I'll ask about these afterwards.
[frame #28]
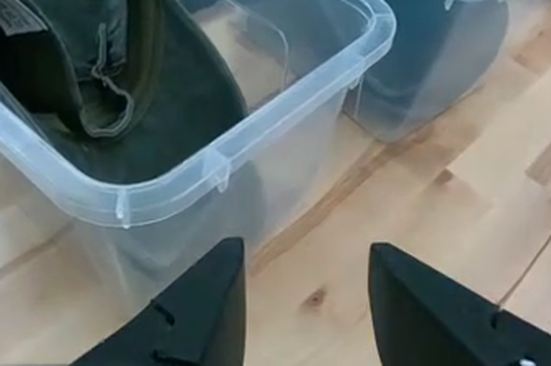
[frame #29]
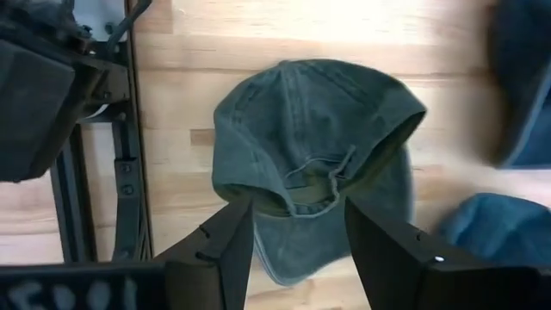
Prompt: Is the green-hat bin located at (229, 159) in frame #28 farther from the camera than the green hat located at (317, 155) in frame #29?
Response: no

